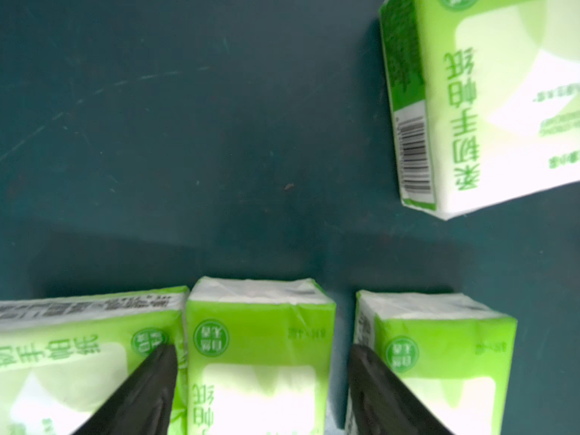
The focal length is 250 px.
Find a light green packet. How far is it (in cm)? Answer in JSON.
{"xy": [261, 327], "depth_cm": 8.6}
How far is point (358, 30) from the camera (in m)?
0.10
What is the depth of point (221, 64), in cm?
9.8
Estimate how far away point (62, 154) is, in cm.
10.1
